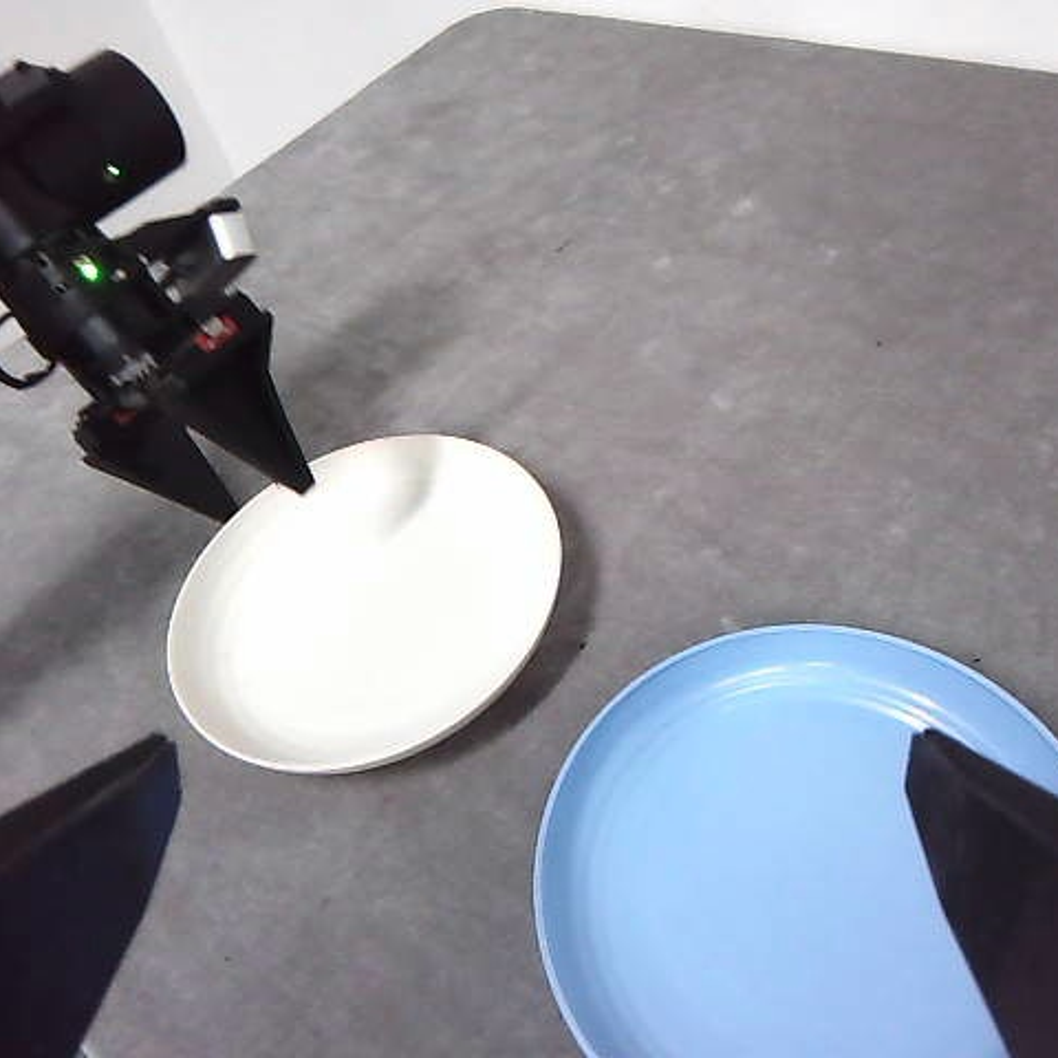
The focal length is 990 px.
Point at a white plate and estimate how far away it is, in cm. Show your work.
Pixel: (355, 616)
Endpoints: (184, 709), (549, 503)
Size in pixels = sqrt((549 - 184)**2 + (709 - 503)**2) = 419 px
Physical size ~ 19.3 cm
Depth = focal length * physical size / size in pixels = 990 * 19.3 / 419 = 45.6 cm
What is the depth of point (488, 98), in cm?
81.3
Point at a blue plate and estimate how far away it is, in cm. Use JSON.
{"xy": [737, 898], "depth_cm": 36.6}
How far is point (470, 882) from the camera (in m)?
0.397
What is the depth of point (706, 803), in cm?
39.0
